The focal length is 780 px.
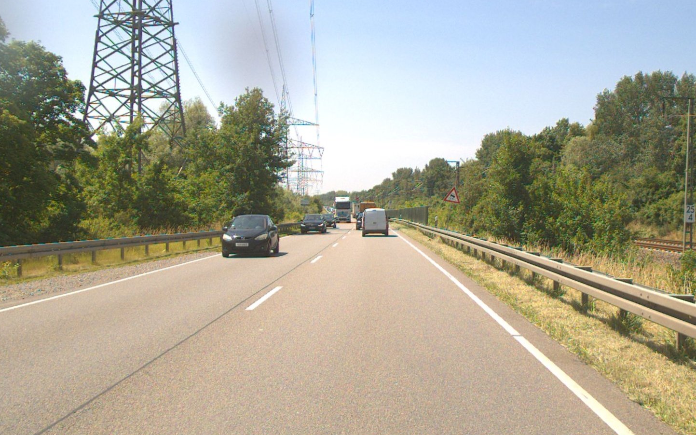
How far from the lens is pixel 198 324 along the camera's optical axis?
1061cm

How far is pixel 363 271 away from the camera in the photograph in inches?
776

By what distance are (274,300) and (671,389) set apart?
319 inches

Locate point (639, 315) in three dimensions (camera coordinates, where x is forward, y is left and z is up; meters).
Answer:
(9.83, -3.75, -1.20)

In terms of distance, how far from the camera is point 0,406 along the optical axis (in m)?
6.23

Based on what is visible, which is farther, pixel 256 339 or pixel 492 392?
pixel 256 339

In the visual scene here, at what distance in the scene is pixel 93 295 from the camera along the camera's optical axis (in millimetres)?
14699

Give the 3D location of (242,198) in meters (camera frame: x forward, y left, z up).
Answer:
(56.22, 7.48, 1.25)

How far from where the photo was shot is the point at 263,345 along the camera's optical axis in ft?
29.1

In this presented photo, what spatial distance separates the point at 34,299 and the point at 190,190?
36084 millimetres

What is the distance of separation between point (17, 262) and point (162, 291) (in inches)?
402

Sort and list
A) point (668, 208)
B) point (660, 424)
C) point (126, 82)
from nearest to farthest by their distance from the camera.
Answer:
1. point (660, 424)
2. point (668, 208)
3. point (126, 82)

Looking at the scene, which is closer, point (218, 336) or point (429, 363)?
point (429, 363)

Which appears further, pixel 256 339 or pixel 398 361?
pixel 256 339

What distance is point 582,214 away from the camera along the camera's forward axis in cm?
3646

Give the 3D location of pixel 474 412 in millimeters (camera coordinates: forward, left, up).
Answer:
(5771, -943, -1383)

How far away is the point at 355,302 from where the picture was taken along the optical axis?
518 inches

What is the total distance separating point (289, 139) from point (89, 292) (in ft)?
146

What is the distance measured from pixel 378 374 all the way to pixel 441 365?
2.23 ft

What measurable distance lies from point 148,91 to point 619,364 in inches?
3091

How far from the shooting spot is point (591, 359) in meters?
7.87

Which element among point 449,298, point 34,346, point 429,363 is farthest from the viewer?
point 449,298

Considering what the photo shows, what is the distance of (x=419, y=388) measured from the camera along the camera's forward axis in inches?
262
